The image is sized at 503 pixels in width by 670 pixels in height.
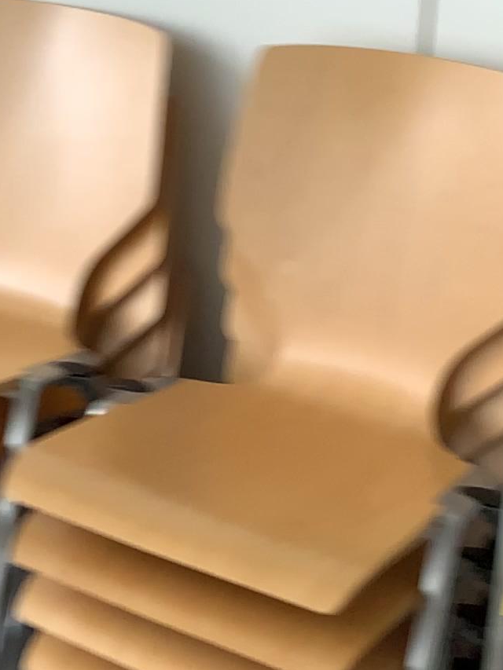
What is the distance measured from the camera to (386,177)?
151cm

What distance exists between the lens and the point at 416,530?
1251 mm

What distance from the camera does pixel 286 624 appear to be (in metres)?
1.20

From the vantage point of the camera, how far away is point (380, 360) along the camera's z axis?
1.54m

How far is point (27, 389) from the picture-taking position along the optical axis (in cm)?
158

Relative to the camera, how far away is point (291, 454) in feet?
4.58

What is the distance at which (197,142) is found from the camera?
1.73 meters

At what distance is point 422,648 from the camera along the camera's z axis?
134 centimetres

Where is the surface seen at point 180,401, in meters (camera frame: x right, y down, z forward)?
(-0.09, 0.08, 1.53)

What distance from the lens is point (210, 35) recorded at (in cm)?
167

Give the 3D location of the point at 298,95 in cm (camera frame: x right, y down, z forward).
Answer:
(6, -29, 154)
